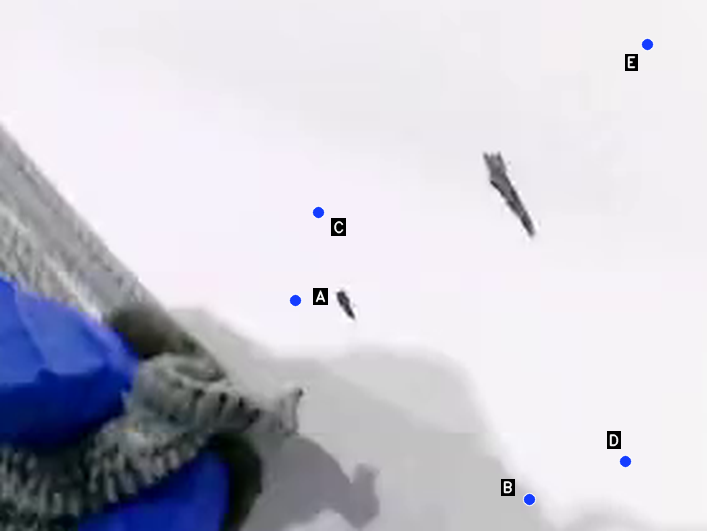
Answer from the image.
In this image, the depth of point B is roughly 129 mm.
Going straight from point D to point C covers 45 mm.
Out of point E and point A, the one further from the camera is point A.
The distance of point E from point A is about 50 mm.
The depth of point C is 136 mm.
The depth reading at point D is 124 mm.
